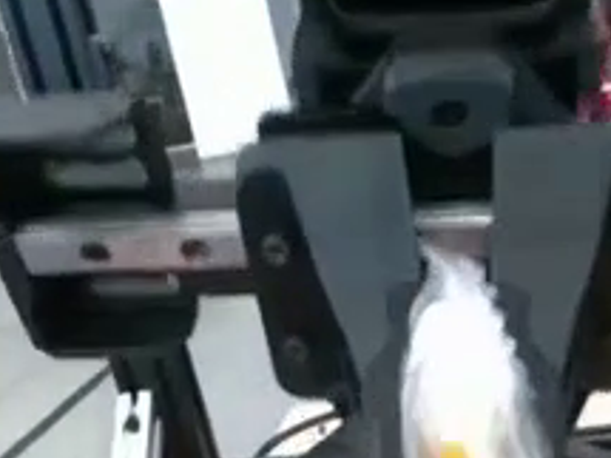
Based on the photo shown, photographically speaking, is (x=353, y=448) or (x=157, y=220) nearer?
(x=353, y=448)

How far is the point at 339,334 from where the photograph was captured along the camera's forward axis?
0.15 m

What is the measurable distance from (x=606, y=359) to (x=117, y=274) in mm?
100

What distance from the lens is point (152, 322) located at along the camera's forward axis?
0.20 m

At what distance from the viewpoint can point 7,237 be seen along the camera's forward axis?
0.19 metres

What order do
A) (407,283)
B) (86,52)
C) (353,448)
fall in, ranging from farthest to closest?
(86,52)
(407,283)
(353,448)

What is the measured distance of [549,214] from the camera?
0.15 metres

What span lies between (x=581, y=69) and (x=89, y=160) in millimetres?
96

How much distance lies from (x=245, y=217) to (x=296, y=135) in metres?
0.02

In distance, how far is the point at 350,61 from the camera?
180 millimetres

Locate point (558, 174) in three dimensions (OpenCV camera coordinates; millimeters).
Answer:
(42, -9, 148)

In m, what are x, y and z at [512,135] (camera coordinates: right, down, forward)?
(0.035, -0.016, 0.152)

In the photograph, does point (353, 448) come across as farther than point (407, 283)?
No

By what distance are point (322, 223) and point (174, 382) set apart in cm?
38.9

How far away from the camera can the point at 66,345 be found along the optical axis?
0.676ft

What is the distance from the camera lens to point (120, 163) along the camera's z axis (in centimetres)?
18.3

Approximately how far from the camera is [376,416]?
13.2cm

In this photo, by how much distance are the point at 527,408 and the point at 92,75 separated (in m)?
0.41

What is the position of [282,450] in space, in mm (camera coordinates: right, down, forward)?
(-14, 153, 628)

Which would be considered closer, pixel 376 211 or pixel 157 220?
pixel 376 211

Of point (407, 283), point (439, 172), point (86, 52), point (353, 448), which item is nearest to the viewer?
point (353, 448)

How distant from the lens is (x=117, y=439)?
516 millimetres
